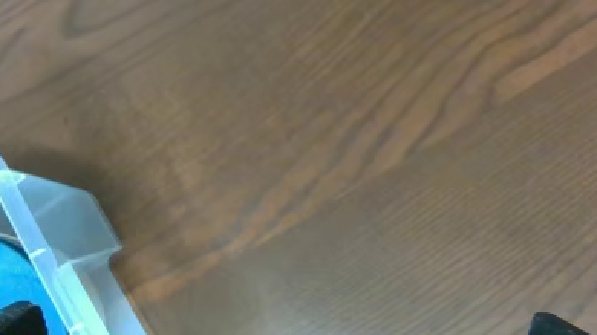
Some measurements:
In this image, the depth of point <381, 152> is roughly 402 millimeters.
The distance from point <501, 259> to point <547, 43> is 170 millimeters.
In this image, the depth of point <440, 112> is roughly 398 millimeters.
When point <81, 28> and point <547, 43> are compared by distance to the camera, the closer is point <547, 43>.
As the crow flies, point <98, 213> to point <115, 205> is 15 millimeters.
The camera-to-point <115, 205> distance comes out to 431 millimeters.
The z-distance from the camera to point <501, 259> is 383 millimeters.
